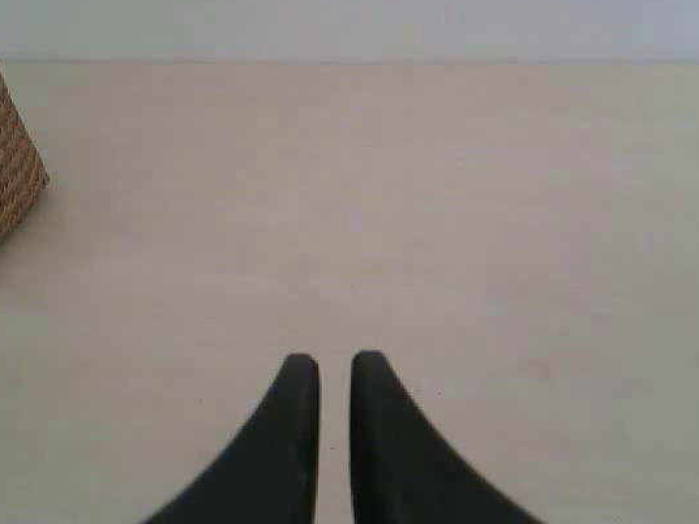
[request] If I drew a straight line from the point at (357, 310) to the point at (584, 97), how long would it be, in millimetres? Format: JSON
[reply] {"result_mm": 325}
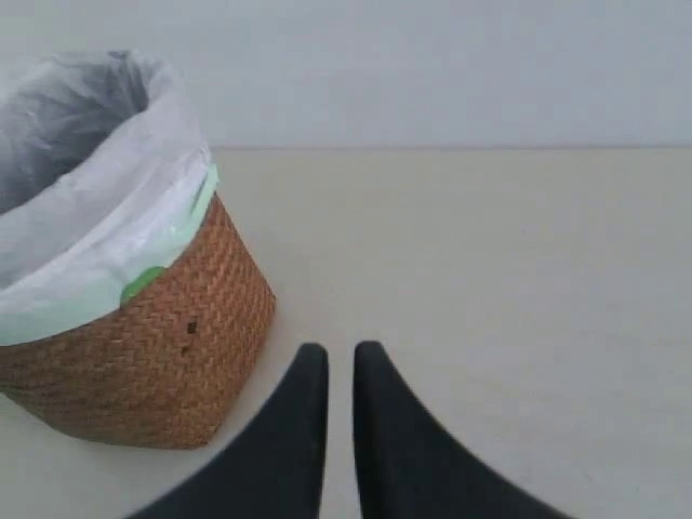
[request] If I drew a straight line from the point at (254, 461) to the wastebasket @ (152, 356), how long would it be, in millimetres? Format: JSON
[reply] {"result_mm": 312}
